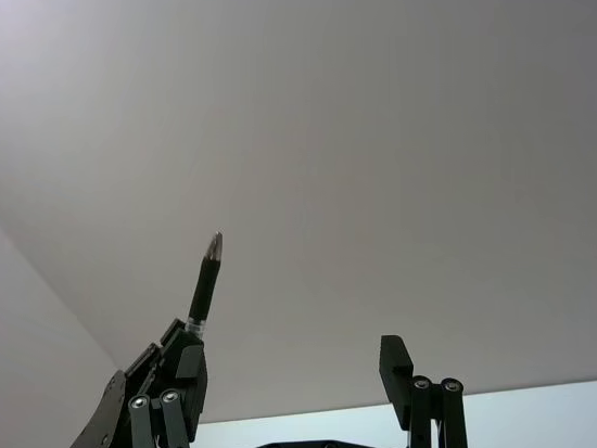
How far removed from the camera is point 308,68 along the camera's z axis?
36.7cm

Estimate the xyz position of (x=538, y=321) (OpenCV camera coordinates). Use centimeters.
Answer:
(21.5, 8.8, 38.7)

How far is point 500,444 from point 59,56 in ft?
2.112

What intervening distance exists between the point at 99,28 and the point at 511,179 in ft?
1.448

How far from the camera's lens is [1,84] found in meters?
0.596

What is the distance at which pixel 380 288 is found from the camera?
45.4cm

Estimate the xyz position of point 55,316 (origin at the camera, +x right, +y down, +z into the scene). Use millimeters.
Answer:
(-483, 184, 828)

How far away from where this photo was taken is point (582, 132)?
29.8 centimetres

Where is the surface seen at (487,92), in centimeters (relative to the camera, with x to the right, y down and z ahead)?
(13.7, -9.5, 31.2)

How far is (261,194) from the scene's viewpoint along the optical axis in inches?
18.44

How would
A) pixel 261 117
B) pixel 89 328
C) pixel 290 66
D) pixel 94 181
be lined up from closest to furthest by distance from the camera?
1. pixel 290 66
2. pixel 261 117
3. pixel 94 181
4. pixel 89 328

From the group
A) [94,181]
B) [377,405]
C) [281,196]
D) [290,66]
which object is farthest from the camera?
[94,181]

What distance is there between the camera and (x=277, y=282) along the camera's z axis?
528mm

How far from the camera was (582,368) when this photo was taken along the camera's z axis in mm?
392

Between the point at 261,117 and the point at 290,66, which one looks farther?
the point at 261,117

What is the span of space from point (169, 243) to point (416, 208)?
0.357 meters

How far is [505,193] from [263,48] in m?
0.238

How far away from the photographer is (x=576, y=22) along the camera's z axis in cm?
26.9

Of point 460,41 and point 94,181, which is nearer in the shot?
point 460,41

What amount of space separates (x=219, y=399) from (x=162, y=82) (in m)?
0.569

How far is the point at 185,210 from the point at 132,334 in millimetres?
387

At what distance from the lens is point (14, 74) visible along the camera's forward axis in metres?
0.572

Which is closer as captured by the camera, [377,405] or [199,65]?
[199,65]
